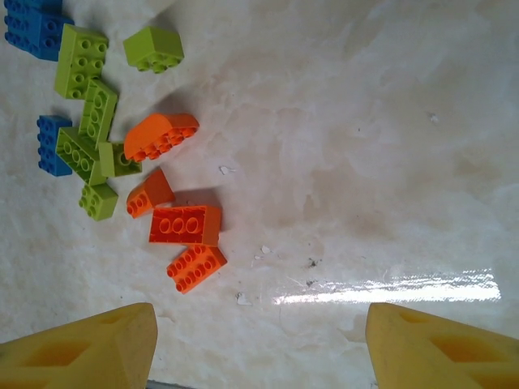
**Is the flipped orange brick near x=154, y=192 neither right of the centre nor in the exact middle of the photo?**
yes

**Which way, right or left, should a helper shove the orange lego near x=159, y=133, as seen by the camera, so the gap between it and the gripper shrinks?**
right

